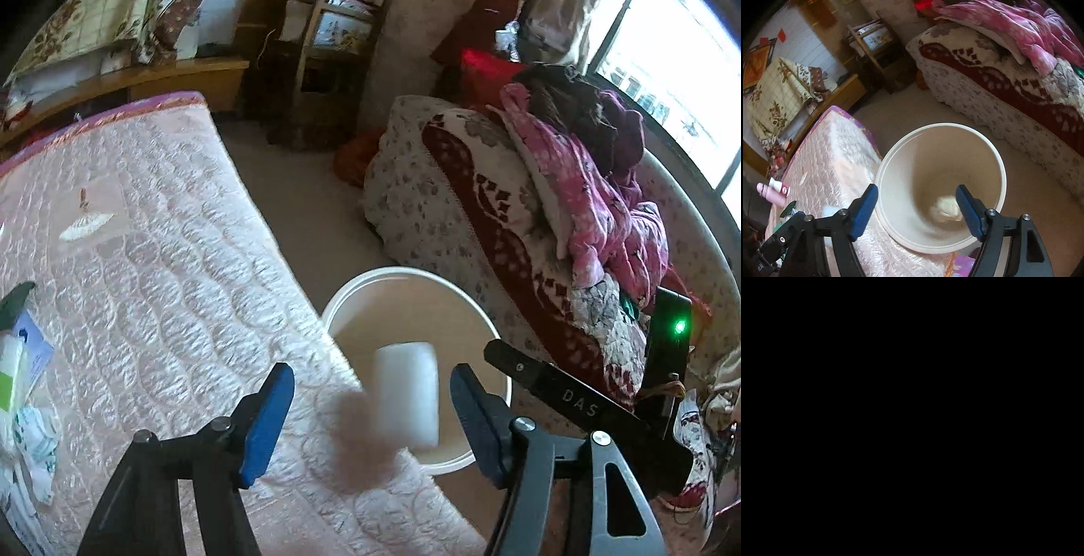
what is distance of the bucket at pixel (997, 157) to the camera
A rough figure will do. Say it as you would aloud.
Answer: One hundred ninety-eight millimetres.
How much farther from the viewer is the spot at pixel (810, 98) than the spot at pixel (969, 49)? A rough figure will do. Say it as you would aloud.
Answer: Six hundred ninety millimetres.
How far back from the lens is the spot at pixel (965, 151)? A rough figure will do. Say it as you would aloud.
Answer: Three hundred nine millimetres.
Please compare the spot at pixel (886, 141) and the spot at pixel (872, 224) and say which is nearer to the camera.
Answer: The spot at pixel (872, 224).
Can you tell if the spot at pixel (827, 75) is closer to the camera than the spot at pixel (993, 186)? Write 1 for yes and 0 for no.
Answer: 0
How far is the bucket at pixel (997, 157) away from the spot at pixel (965, 151)? A rough figure will do. Say it as you would aloud.
Answer: One hundred thirteen millimetres.
How far apart, point to point, are the spot at pixel (993, 186) and the spot at pixel (886, 141)? A rough figure will do. Say it as you would aloud.
Answer: Seven hundred ninety-seven millimetres.
What is the direct line distance between the spot at pixel (872, 224) and the spot at pixel (810, 98)? A rough figure will do. Say it as you would aloud.
Answer: One thousand five hundred twenty-five millimetres.
